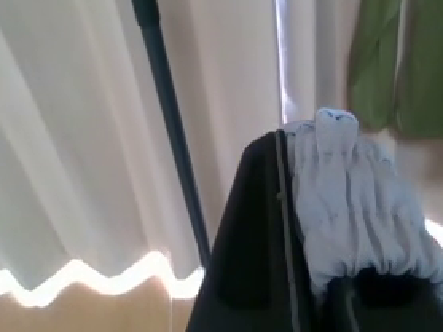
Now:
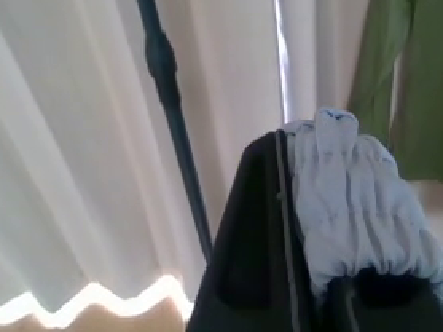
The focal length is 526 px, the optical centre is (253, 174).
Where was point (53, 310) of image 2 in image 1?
[31, 288]
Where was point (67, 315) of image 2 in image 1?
[47, 293]
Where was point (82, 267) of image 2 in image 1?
[63, 243]
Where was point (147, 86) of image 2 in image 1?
[128, 26]
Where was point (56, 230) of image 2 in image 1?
[34, 199]
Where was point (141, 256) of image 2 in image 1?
[126, 231]
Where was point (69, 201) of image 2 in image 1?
[46, 163]
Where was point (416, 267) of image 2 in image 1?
on the gripper
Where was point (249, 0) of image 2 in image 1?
out of view
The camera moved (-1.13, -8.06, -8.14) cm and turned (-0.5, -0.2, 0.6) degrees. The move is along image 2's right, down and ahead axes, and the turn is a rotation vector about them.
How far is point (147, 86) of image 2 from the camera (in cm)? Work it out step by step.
In image 1: (128, 26)
Lens distortion: small
Without the rotation = (128, 26) rotated by (0.5, 0.2, -0.6) degrees = (128, 22)
Disparity in y = 22 − 86 = -64 px
Pixels from centre = 22 − 174 = -152 px
Depth = (focal length × move down − pixels from centre × move ahead) / disparity = (526 × (-8.06) − (-152) × (-8.14)) / (-64) = (-4239.56 − 1237.28) / (-64) = -5476.84 / (-64) = 85.6 cm
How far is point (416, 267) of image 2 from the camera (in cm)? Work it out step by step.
In image 1: it moves with the camera, so can't triangulate
Depth by eye ≈ 8.4 cm
